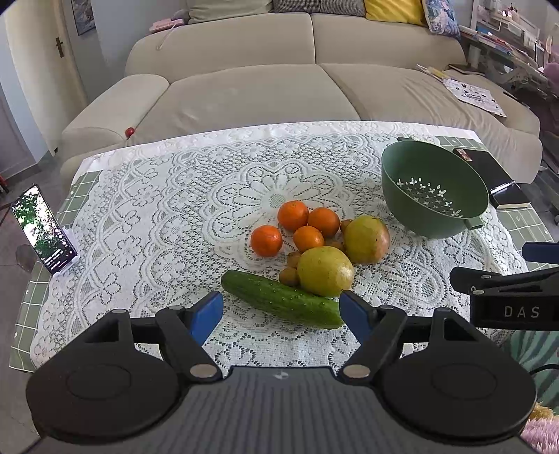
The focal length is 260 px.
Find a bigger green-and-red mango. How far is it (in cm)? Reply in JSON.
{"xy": [366, 239], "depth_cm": 32.4}
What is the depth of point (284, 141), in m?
0.571
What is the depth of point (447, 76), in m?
0.909
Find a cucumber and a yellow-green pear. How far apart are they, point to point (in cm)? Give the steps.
Cucumber: pixel (282, 299), depth ≈ 29.3 cm
Yellow-green pear: pixel (326, 271), depth ≈ 29.7 cm
Difference in the image plane ≈ 6.0 cm
Depth difference = 29.7 − 29.3 = 0.4 cm
Distance = √(difference in the image plane² + depth difference²) = √(6.0² + 0.4²) = 6.0 cm
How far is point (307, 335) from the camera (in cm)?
30.0
